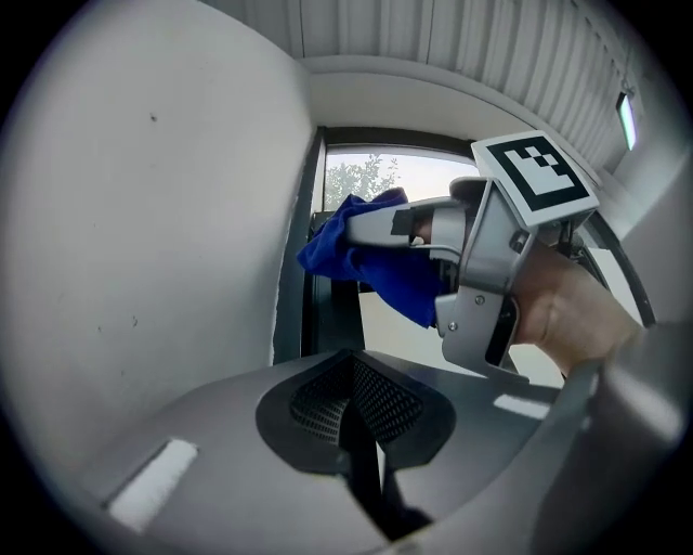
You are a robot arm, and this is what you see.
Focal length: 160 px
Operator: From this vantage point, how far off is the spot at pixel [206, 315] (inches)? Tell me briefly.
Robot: In this image, the depth of the spot at pixel [206, 315] is roughly 3.3 inches.
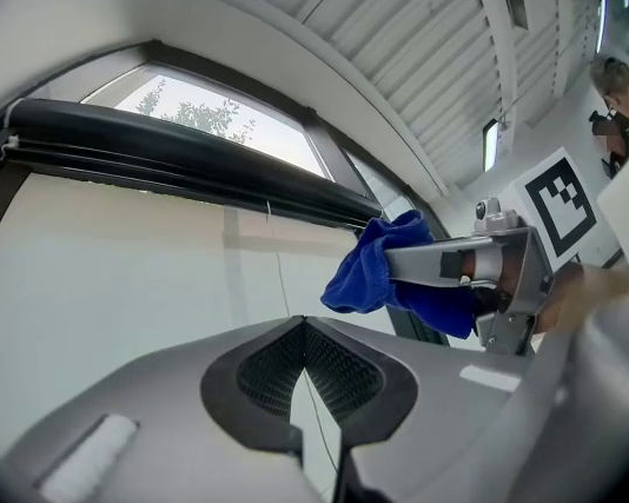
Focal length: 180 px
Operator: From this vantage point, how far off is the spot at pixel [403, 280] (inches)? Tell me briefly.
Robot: In this image, the depth of the spot at pixel [403, 280] is roughly 5.3 inches.
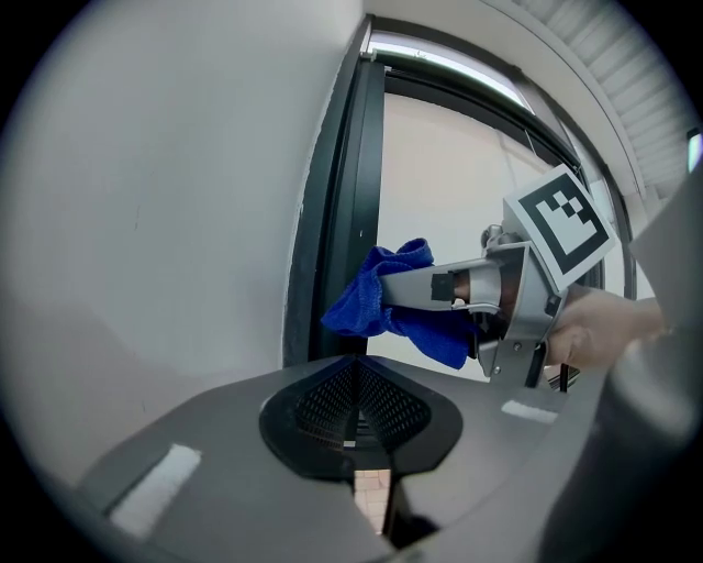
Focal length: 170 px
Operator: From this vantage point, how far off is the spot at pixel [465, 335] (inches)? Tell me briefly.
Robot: In this image, the depth of the spot at pixel [465, 335] is roughly 4.8 inches.
